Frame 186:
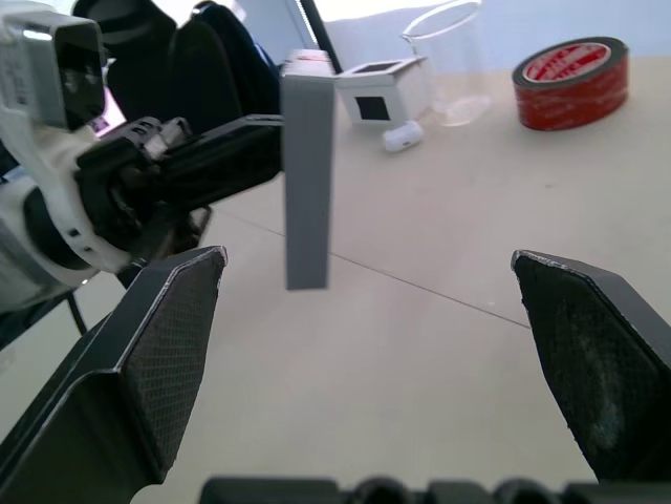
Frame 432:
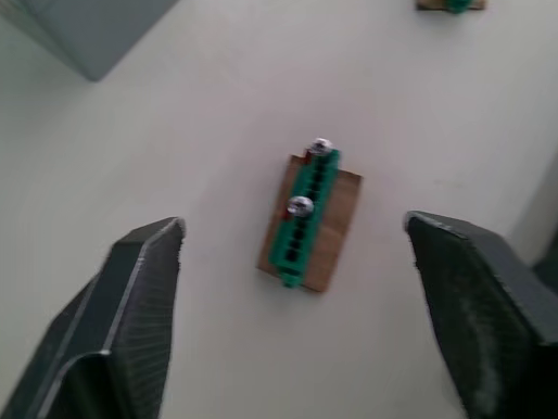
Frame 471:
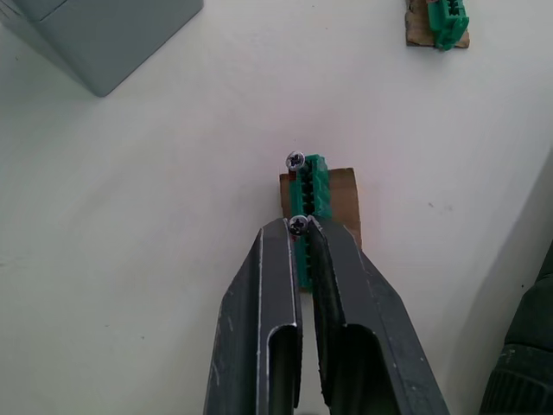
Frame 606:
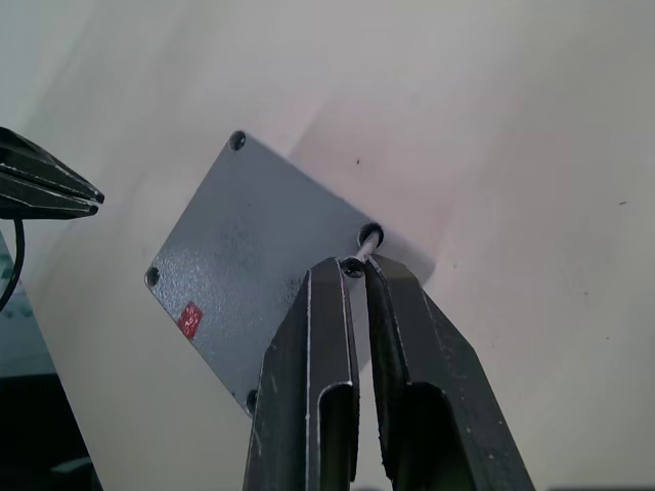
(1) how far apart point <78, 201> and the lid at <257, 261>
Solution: 3.1 inches
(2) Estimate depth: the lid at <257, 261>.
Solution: 5.2 inches
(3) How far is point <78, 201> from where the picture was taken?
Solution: 6.0 inches
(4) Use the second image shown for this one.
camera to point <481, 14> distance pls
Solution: 7.3 inches
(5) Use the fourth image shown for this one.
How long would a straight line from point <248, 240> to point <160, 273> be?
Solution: 1.7 inches
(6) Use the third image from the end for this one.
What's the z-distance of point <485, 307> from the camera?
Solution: 2.7 inches
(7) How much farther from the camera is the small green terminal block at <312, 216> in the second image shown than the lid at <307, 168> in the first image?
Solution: 1.1 inches
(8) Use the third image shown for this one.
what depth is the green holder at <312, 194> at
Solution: 4.5 inches
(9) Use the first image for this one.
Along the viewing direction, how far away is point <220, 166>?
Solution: 6.6 inches
